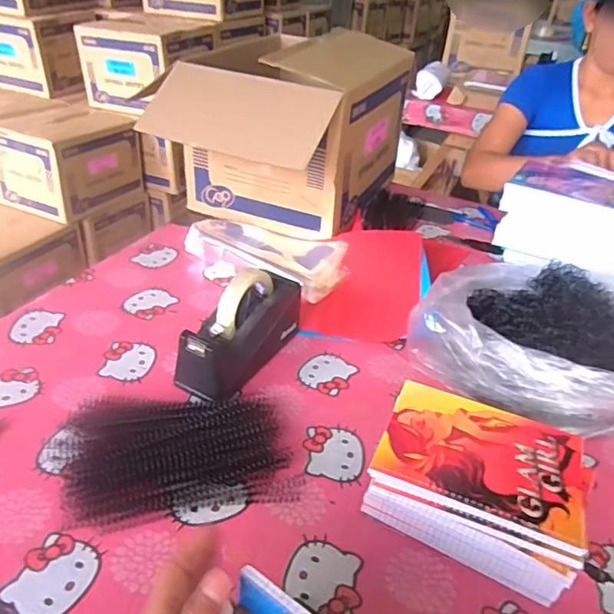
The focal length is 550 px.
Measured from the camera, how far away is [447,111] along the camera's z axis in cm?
221.6

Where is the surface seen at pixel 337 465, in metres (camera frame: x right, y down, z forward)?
(0.036, 0.187, 0.645)

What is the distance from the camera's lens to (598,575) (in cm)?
55.3

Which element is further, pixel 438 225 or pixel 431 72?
pixel 431 72

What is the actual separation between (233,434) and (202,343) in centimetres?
12.0

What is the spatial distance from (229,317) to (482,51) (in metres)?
2.319

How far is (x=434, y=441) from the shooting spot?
1.890 ft

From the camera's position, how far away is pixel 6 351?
2.533ft

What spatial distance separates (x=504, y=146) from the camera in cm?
125.3

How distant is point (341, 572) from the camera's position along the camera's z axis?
0.537 meters

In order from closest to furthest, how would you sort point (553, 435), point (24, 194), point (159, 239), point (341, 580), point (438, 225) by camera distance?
point (341, 580) → point (553, 435) → point (159, 239) → point (438, 225) → point (24, 194)

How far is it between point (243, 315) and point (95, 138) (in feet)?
5.527

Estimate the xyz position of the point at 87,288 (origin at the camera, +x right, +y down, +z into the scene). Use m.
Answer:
(-0.368, -0.030, 0.918)

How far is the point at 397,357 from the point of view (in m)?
0.814

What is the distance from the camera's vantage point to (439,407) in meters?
0.619

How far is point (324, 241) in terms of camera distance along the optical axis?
1.090m

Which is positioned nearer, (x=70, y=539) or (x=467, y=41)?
(x=70, y=539)

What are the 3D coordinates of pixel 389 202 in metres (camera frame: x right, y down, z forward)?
(0.189, -0.240, 1.254)

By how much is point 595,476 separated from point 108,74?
237.5cm

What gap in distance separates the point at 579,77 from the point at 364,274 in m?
0.772

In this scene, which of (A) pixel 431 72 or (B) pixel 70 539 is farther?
(A) pixel 431 72

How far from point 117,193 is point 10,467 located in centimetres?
189.8

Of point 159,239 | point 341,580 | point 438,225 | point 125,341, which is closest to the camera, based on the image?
point 341,580
